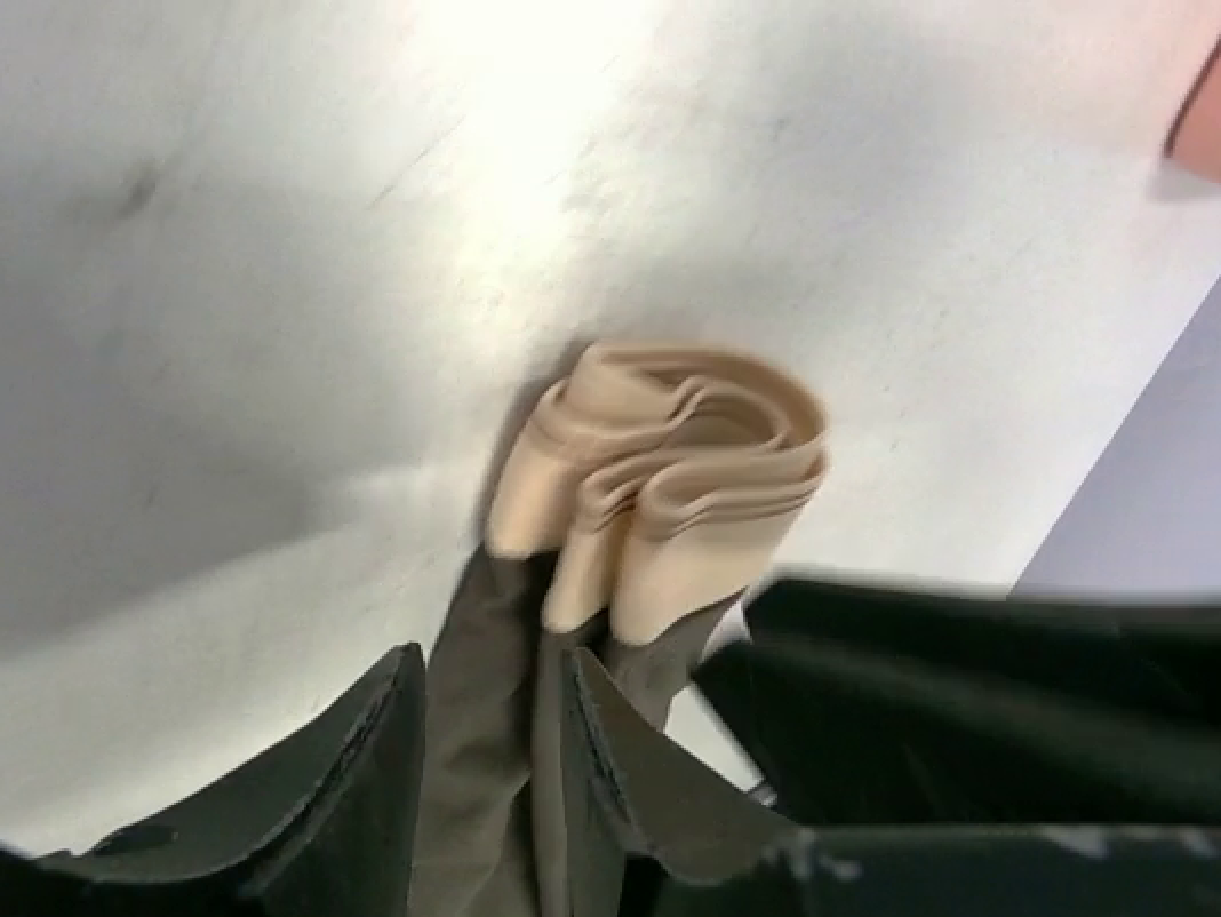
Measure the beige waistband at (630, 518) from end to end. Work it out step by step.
Actual size ≈ 7.6 cm
Edges: (560, 630), (736, 352)
Size in pixels = √((736 − 560)² + (630 − 352)²) = 329 px
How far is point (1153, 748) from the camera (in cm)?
12.1
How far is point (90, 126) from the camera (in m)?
0.10
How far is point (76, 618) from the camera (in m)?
0.14
